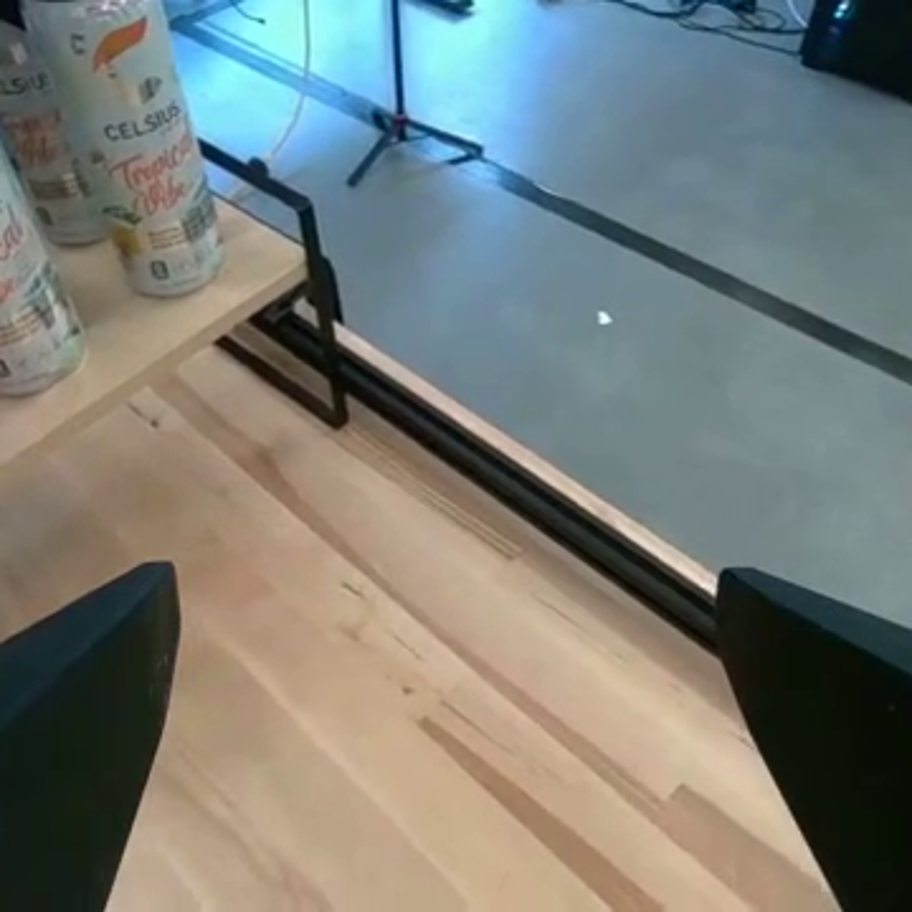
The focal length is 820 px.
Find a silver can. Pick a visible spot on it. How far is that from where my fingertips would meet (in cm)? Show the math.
Where the fingertips would meet: at (470, 595), depth ≈ 10.9 cm
Silver can: at (102, 39), depth ≈ 33.4 cm
Ahead = object depth − fingertip depth = 33.4 − 10.9 = 22.5 cm
Right of the fingertips ≈ -12.9 cm
Down from the fingertips ≈ -18.9 cm
Straight-line distance = √(ahead² + right² + down²) = √(22.5² + (-12.9)² + (-18.9)²) = 32.1 cm
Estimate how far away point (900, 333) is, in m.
1.801
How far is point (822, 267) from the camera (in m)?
1.952
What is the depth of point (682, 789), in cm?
40.5
